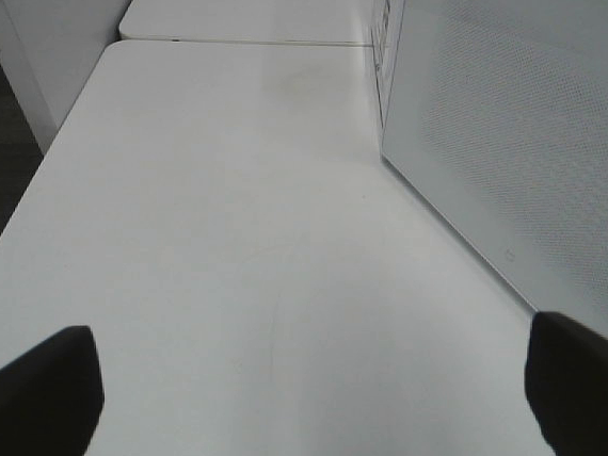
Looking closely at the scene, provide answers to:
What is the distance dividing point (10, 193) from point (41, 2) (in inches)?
41.48

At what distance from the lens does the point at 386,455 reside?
13.86 inches

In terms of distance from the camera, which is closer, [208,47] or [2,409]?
[2,409]

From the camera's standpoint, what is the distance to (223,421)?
0.366 metres

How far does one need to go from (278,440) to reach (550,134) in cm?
27.0

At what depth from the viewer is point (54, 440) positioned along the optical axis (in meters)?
0.102

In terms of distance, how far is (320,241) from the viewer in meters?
0.473

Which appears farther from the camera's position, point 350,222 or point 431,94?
point 350,222

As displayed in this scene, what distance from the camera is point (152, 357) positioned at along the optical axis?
397 millimetres

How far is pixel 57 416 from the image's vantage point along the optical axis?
0.338 ft

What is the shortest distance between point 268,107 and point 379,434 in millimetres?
382

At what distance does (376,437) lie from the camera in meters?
0.360

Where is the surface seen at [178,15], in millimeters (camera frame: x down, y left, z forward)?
(-301, 177, 744)

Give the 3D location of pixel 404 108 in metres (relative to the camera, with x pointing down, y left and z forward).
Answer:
(-0.108, -0.091, 0.471)

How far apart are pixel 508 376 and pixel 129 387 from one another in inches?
10.78

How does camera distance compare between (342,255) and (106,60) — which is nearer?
(342,255)

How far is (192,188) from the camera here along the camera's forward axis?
51.6 cm
